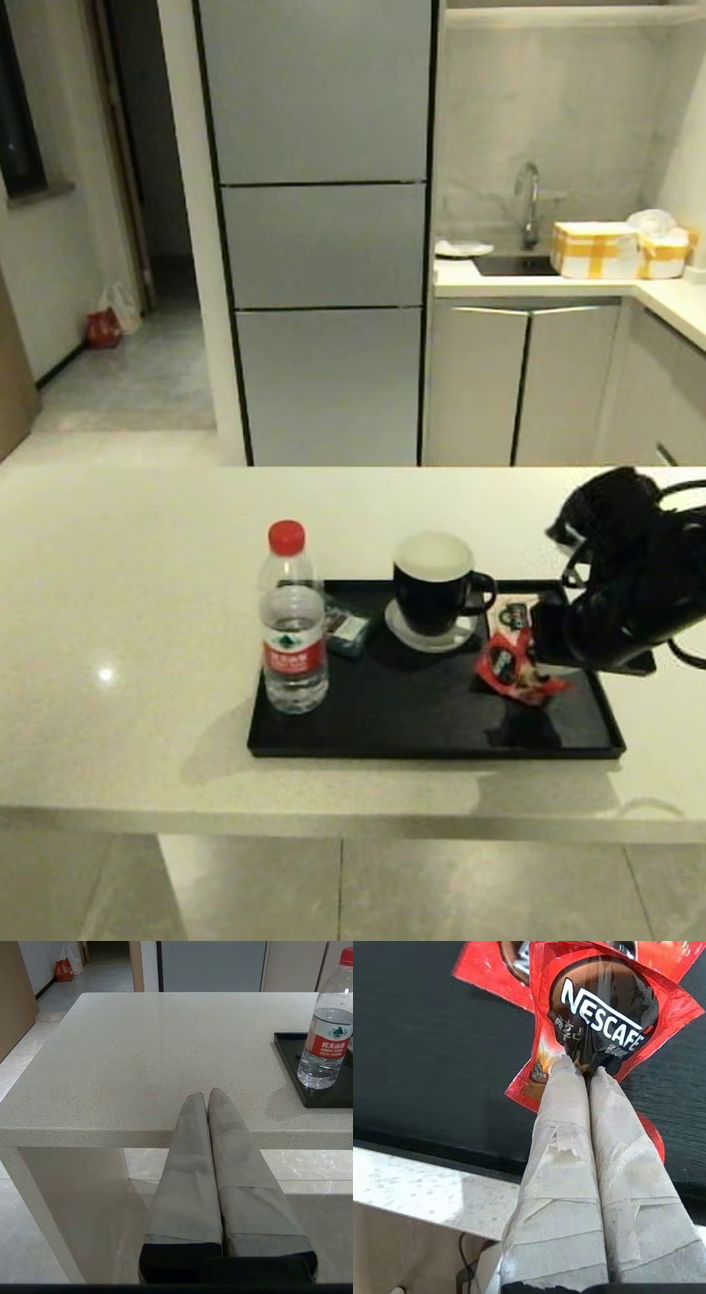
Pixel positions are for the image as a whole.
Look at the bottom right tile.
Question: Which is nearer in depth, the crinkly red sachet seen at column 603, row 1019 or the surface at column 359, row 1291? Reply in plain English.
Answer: Comparing the crinkly red sachet seen at column 603, row 1019 and the surface at column 359, row 1291, the smaller distance from the camera belongs to the crinkly red sachet seen at column 603, row 1019.

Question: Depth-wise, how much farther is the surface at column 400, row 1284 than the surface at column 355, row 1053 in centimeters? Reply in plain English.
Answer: From the camera, the surface at column 400, row 1284 is more distant than the surface at column 355, row 1053 by 113.6 centimetres.

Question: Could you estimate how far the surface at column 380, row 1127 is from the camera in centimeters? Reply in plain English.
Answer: The camera is separated from the surface at column 380, row 1127 by 22.7 centimetres.

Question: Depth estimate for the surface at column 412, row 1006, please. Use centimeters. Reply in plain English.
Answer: The picture puts the surface at column 412, row 1006 at a depth of 19.9 centimetres.

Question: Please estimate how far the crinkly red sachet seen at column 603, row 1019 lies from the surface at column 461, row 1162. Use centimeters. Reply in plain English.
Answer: The actual distance between the crinkly red sachet seen at column 603, row 1019 and the surface at column 461, row 1162 is close to 10.9 centimetres.

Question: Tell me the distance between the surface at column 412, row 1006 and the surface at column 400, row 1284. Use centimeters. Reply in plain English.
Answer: The estimated distance from the surface at column 400, row 1284 to the surface at column 412, row 1006 is 135.1 centimetres.

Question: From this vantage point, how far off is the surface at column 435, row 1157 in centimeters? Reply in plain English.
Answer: Looking through the camera, the surface at column 435, row 1157 is about 21.0 centimetres away.

